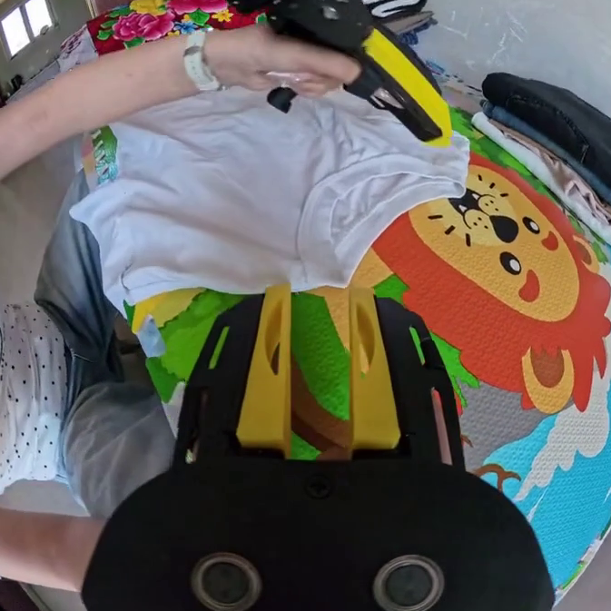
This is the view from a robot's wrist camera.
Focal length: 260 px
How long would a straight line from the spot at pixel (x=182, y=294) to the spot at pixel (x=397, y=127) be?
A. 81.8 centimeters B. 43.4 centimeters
B
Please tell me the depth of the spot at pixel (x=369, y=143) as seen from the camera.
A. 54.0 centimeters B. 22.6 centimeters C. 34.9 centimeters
C
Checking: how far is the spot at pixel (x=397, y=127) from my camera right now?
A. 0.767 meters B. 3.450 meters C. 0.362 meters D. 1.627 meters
C
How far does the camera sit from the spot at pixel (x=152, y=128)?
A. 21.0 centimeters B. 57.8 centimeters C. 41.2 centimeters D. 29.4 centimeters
C
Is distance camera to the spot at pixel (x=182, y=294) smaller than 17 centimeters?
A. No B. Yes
A
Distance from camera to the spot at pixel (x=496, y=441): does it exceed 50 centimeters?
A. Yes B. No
B
